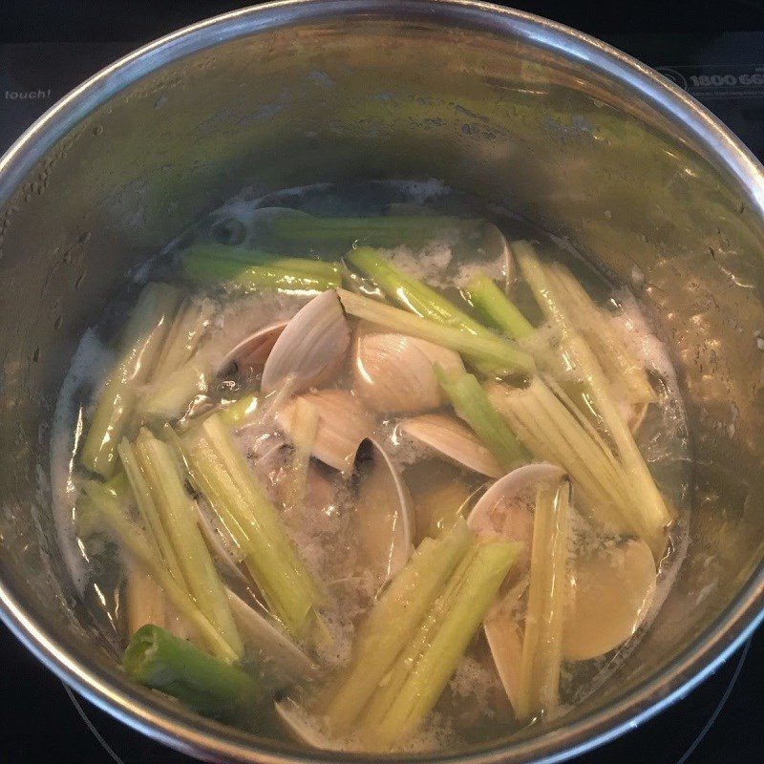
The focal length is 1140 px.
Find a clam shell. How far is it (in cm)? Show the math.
Position in the image: (383, 511)
Opposite edges: (370, 438), (391, 578)
Size in pixels = √((391 − 370)² + (578 − 438)²) = 142 px
Physical size ≈ 4.2 cm
Distance from the camera = focal length × physical size / size in pixels = 1140 × 4.2 / 142 = 33.7 cm
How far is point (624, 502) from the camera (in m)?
0.350
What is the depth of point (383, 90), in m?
0.370
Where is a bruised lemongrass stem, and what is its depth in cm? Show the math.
Position in the image: (604, 405)
Opposite edges: (523, 242), (664, 548)
Size in pixels = √((664 − 523)² + (548 − 242)²) = 337 px
Physical size ≈ 10.7 cm
Distance from the camera = focal length × physical size / size in pixels = 1140 × 10.7 / 337 = 36.2 cm
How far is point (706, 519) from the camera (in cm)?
35.2
